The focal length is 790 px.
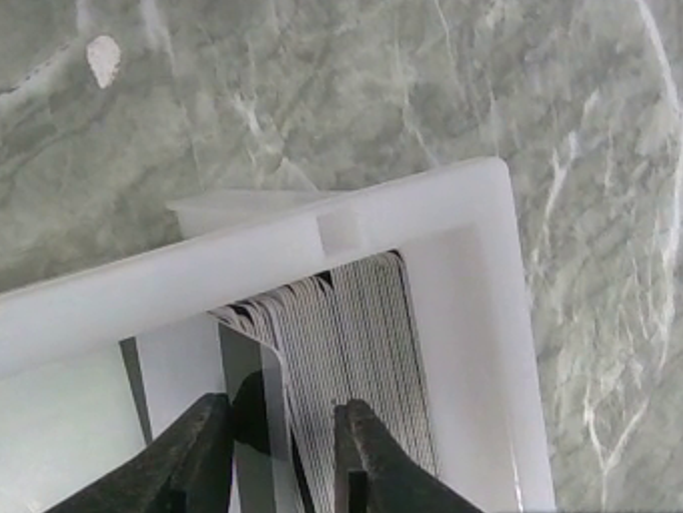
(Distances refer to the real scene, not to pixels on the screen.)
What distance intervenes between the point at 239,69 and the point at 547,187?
0.340 feet

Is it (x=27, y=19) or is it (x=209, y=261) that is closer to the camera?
(x=209, y=261)

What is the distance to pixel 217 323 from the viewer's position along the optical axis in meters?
0.15

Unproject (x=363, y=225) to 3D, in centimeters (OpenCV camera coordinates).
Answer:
(0.4, -0.5, 13.2)

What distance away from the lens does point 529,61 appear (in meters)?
0.24

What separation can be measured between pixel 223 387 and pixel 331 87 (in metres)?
0.09

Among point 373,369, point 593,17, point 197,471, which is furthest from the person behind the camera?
point 593,17

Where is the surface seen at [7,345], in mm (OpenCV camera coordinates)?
(-45, 12, 104)

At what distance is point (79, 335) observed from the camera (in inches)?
4.22

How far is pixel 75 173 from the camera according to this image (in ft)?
0.59

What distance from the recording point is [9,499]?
7.04 inches

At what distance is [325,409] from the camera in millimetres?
146

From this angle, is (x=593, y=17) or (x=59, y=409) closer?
(x=59, y=409)

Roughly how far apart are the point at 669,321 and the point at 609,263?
37 millimetres

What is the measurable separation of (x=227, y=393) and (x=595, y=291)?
5.91 inches

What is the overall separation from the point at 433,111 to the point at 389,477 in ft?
0.47

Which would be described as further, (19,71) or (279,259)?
(19,71)

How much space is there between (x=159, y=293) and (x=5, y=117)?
0.09m

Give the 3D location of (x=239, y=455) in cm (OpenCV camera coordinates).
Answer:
(-2.0, 4.0, 15.4)

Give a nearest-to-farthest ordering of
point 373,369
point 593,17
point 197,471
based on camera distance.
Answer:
point 197,471 → point 373,369 → point 593,17

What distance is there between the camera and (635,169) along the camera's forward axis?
26.1 centimetres

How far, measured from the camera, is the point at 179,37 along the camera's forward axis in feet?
0.62

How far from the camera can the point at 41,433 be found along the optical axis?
0.594 ft
